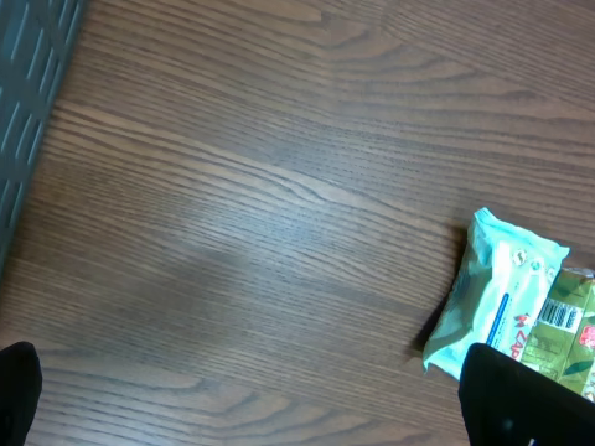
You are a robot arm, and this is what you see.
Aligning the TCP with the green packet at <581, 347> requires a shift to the right.
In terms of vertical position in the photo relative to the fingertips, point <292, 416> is further down.
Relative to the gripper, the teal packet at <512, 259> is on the right.
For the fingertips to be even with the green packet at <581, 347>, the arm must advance 6.0in.
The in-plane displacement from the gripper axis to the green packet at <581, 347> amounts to 9.8in right and 5.4in down.
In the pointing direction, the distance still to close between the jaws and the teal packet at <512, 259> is 6.8in.
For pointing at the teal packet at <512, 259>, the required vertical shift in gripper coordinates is down.
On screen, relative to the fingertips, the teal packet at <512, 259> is higher.
